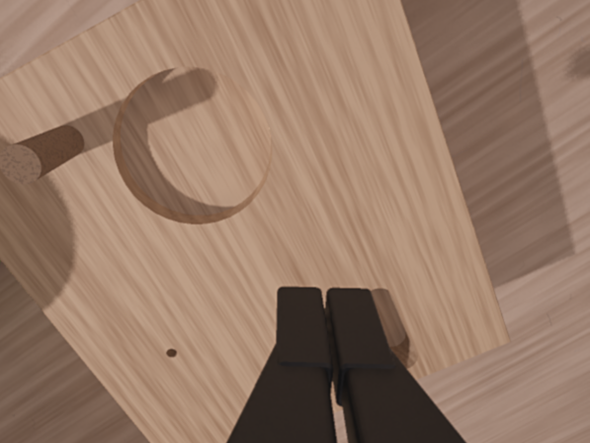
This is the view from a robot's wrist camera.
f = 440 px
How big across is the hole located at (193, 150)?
5 cm
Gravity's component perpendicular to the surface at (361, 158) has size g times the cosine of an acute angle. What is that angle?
0 degrees
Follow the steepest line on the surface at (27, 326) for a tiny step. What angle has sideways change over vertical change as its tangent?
90 degrees
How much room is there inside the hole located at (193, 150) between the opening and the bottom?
1 cm
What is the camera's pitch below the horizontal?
68 degrees
